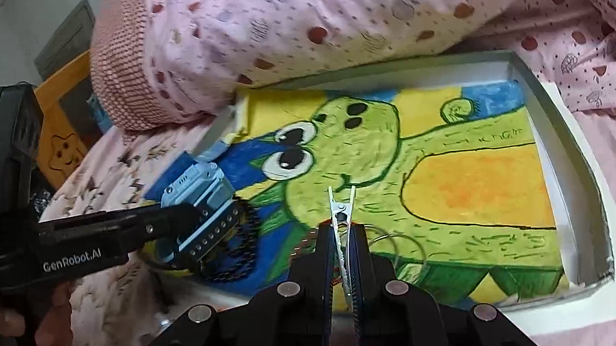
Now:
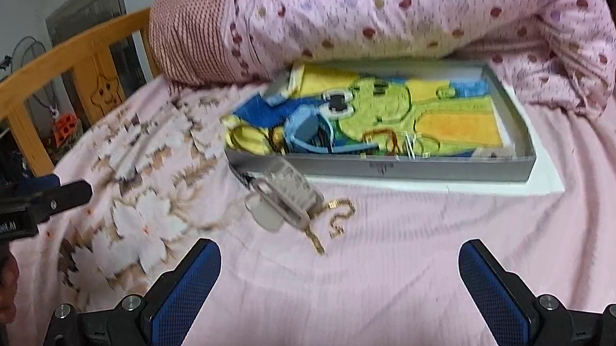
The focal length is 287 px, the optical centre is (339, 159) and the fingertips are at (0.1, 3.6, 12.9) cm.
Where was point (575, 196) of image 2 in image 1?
out of view
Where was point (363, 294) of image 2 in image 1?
out of view
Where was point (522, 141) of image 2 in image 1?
[587, 207]
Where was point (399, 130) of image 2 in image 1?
[375, 203]
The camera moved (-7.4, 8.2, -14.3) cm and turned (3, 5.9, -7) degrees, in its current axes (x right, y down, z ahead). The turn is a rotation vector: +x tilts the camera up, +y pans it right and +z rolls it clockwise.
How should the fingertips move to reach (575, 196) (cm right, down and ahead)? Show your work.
Match in image 1: out of view, so can't triangulate
Estimated depth ≈ 22.1 cm
Right of the camera ≈ 24.5 cm
Down from the camera ≈ 3.7 cm
Offset = (right, down, depth) − fingertips = (24.5, 3.7, 22.1) − (0.1, 3.6, 12.9) = (24.4, 0.1, 9.2) cm
Between the fingers? no
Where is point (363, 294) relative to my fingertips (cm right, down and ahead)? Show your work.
Match in image 1: out of view, so can't triangulate
Estimated depth ≈ 19.5 cm
Right of the camera ≈ 1.7 cm
Down from the camera ≈ 9.9 cm
Offset = (right, down, depth) − fingertips = (1.7, 9.9, 19.5) − (0.1, 3.6, 12.9) = (1.6, 6.3, 6.6) cm
Between the fingers? no
